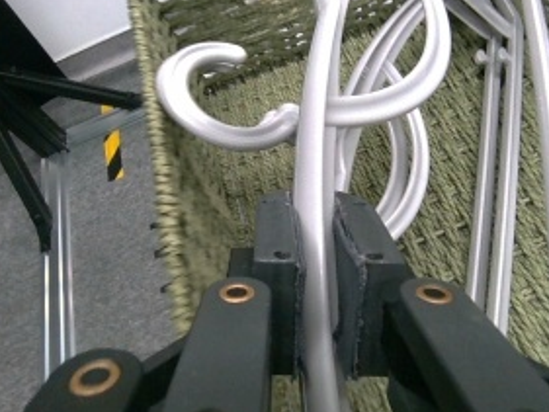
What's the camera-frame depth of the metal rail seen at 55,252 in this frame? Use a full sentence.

The metal rail seen at 55,252 sits 1067 millimetres from the camera.

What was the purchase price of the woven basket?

The photo cannot show that.

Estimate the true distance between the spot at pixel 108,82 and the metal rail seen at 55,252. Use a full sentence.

The actual distance between the spot at pixel 108,82 and the metal rail seen at 55,252 is close to 585 millimetres.

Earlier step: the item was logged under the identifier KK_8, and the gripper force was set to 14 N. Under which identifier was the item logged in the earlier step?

The item was logged under the identifier KK_8.

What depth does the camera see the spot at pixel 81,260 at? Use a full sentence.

From the lens, the spot at pixel 81,260 is about 1039 millimetres away.

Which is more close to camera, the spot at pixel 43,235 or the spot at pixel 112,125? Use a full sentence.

In the comparison between the spot at pixel 43,235 and the spot at pixel 112,125, the closer to the camera is the spot at pixel 43,235.

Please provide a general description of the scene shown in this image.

A dark gripper with copper-coloured rings on its joints is positioned around a pale, silvery hanger above a woven basket. Other pale hangers or rods with curved ends lie in the basket. To the left, there is a grey carpeted floor with a metal strip, a piece of black and yellow striped tape and some black bars.

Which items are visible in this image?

A dark gripper, pale silvery hangers, a woven basket, grey carpet, black bars, a metal strip and striped tape are visible.

